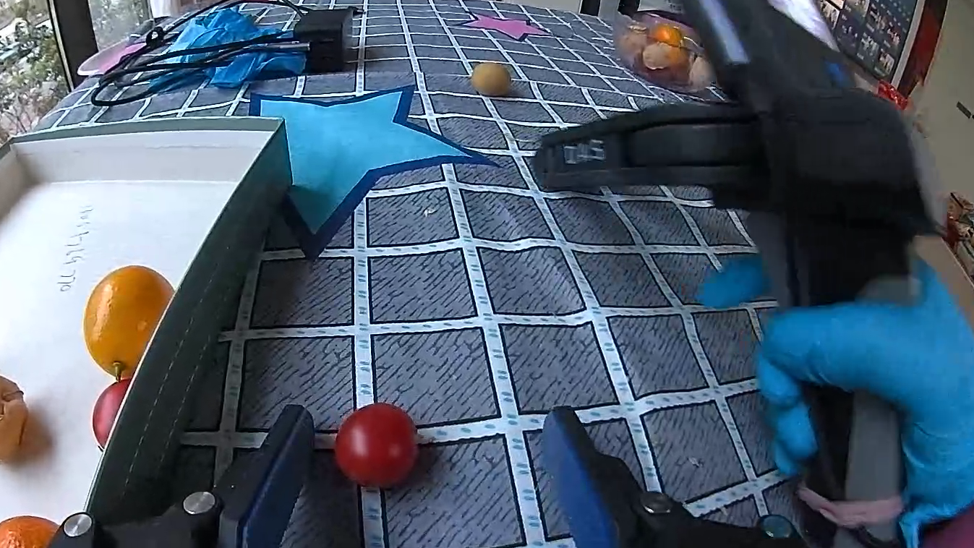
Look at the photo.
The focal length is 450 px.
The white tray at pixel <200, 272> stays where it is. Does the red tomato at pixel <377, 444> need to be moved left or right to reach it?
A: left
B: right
A
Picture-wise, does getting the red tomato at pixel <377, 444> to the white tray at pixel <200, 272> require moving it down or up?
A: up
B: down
A
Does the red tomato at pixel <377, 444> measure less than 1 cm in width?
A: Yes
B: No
B
